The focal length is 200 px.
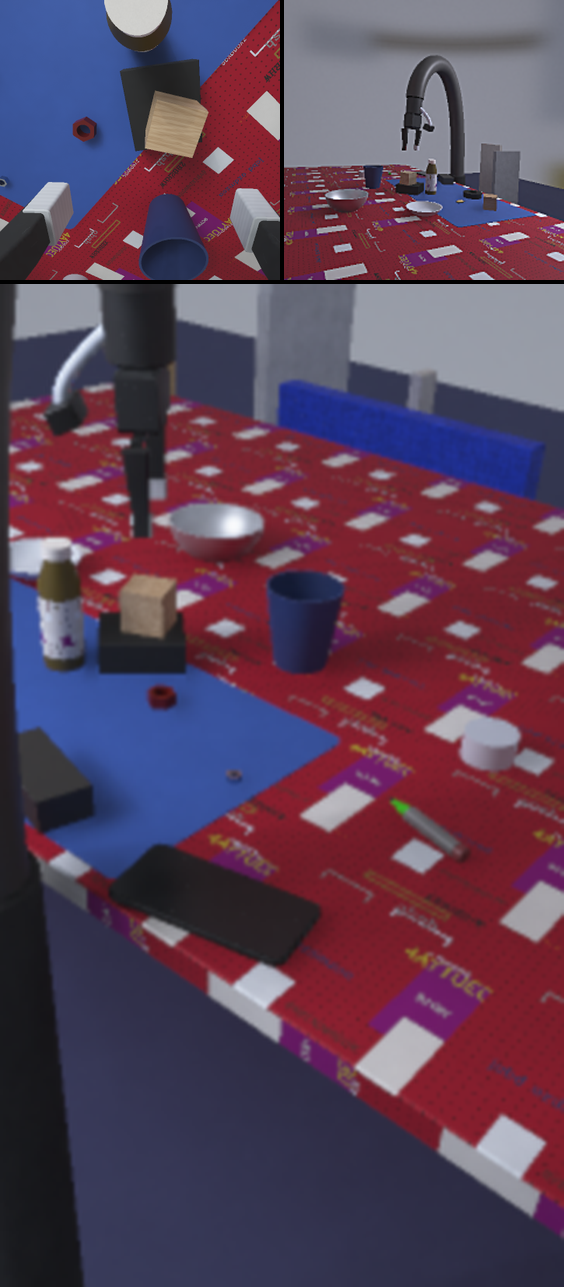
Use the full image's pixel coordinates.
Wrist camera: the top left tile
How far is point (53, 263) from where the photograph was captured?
0.373 meters

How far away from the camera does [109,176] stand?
0.292 metres

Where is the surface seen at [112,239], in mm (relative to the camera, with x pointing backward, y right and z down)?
(-344, -47, 170)

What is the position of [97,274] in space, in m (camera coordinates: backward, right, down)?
(-0.382, -0.079, 0.254)

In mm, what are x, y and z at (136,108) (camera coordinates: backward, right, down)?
(-215, -3, -34)

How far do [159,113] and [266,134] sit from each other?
18.0 centimetres

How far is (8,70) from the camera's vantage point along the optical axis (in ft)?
0.780

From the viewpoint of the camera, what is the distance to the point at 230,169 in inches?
11.08

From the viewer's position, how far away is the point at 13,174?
295 mm

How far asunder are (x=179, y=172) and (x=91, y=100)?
15.6cm

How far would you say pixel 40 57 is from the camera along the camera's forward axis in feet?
0.757

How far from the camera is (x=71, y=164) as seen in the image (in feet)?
0.936

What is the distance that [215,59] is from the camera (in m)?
0.223

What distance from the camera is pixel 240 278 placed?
379 millimetres
